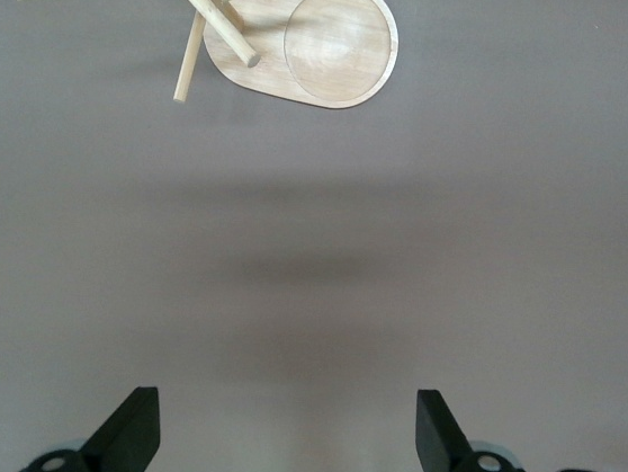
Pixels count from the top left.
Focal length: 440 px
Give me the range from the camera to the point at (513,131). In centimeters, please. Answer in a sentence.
It's roughly 51.4cm from the lens.

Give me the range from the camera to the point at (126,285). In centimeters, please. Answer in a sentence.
It's roughly 57.2cm from the lens.

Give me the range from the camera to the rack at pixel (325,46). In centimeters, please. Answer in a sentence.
It's roughly 48.4cm from the lens.

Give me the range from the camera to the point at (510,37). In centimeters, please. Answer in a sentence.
It's roughly 48.3cm from the lens.

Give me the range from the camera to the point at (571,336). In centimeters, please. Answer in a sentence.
It's roughly 59.6cm from the lens.

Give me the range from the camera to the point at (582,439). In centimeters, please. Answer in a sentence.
It's roughly 65.0cm from the lens.

